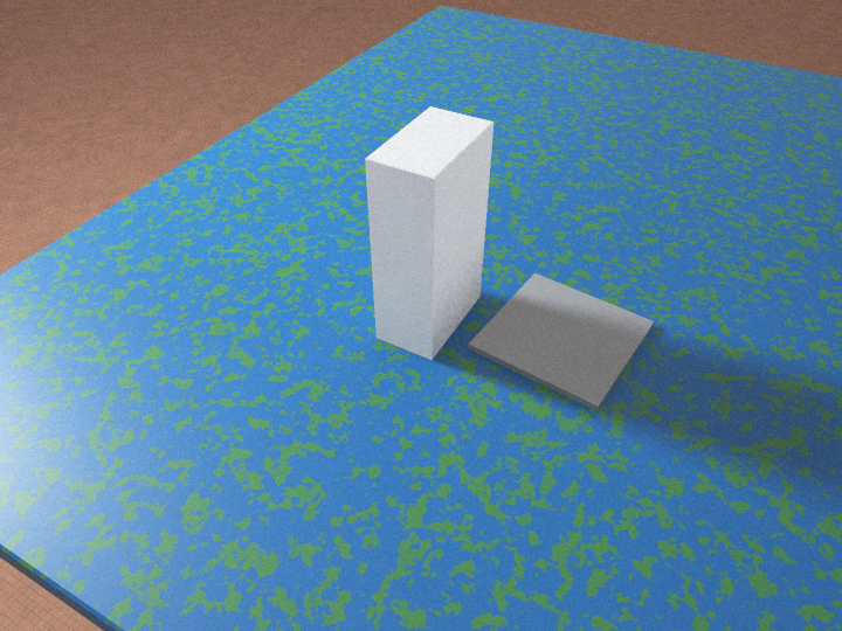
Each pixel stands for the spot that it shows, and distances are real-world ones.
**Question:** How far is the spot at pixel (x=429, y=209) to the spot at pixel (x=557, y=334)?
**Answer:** 7 inches

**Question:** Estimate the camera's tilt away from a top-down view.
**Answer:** 48 degrees

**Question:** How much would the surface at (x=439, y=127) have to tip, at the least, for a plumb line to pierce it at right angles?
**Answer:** 0 degrees

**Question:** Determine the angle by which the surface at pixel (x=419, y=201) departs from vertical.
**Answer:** 0 degrees

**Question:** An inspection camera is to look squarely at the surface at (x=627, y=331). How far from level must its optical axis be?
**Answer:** 90 degrees

